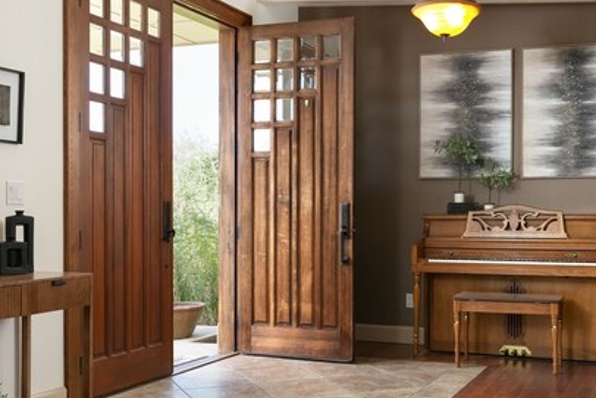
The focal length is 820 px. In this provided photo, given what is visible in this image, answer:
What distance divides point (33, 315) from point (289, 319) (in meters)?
2.44

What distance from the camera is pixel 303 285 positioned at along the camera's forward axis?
5883 millimetres

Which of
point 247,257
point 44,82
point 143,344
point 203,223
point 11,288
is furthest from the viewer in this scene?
point 203,223

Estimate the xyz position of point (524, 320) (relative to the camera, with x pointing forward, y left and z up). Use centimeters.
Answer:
(586, -165, -89)

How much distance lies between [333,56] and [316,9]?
45.7 inches

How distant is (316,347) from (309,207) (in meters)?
1.00

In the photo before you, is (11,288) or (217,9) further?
(217,9)

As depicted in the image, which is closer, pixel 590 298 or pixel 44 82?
pixel 44 82

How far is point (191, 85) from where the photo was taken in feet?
27.4

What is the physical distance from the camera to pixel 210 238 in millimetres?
7971

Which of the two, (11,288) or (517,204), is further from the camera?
(517,204)

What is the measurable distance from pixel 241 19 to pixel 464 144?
193 cm

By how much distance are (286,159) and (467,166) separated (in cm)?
146

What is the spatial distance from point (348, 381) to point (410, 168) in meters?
2.16

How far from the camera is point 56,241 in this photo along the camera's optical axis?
4334 millimetres

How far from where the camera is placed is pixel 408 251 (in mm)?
6626

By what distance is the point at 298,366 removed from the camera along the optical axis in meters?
5.59

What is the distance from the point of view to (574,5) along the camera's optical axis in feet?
19.9

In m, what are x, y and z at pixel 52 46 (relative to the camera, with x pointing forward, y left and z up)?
(4.33, 1.25, 0.78)

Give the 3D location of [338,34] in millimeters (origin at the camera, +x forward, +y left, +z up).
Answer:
(5794, -286, 1155)

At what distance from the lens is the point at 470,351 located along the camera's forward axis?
19.8 feet

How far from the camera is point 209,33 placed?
7.50m

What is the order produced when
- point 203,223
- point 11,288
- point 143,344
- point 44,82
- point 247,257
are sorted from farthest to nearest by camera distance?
point 203,223, point 247,257, point 143,344, point 44,82, point 11,288
